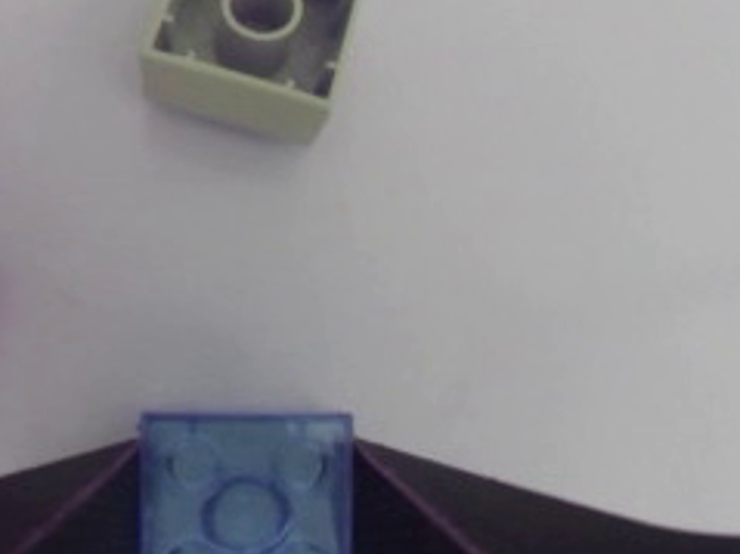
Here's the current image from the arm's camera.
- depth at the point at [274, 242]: 12.3 cm
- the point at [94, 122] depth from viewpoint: 11.8 cm
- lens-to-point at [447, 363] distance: 12.9 cm
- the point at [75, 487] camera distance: 6.8 cm
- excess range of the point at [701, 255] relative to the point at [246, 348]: 3.0 cm
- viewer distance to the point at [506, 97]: 14.1 cm
